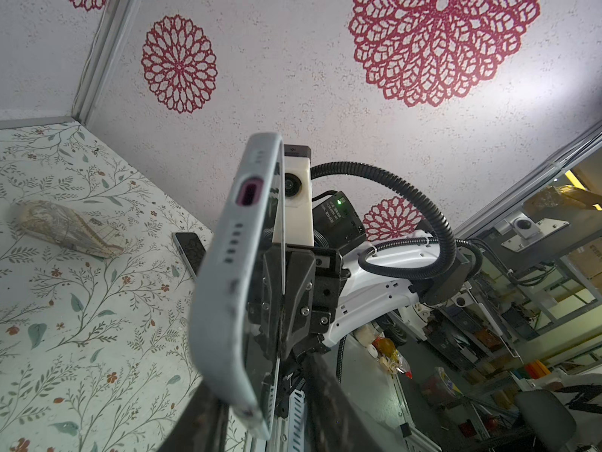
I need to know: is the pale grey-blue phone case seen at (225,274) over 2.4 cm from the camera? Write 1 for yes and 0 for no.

1

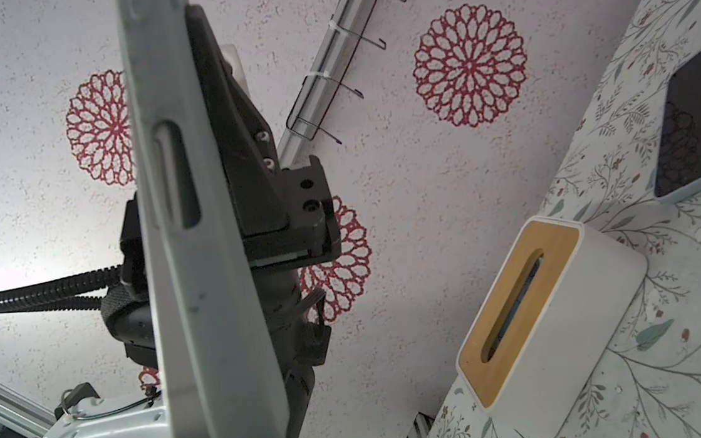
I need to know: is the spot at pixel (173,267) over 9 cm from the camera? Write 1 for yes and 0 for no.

0

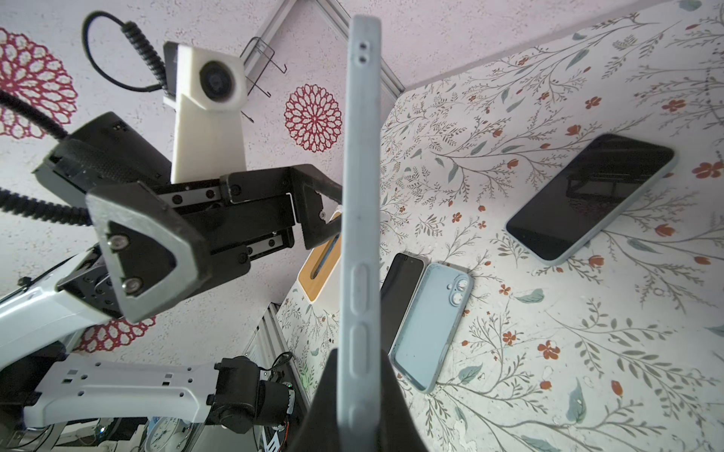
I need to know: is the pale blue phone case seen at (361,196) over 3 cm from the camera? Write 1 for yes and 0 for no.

1

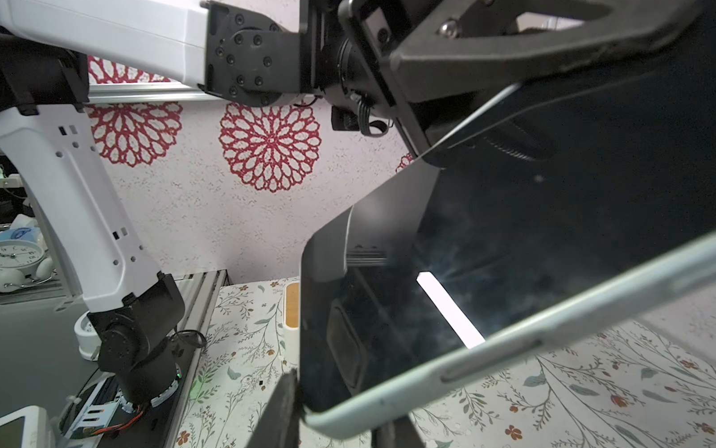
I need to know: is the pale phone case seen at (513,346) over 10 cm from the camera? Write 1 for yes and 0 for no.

0

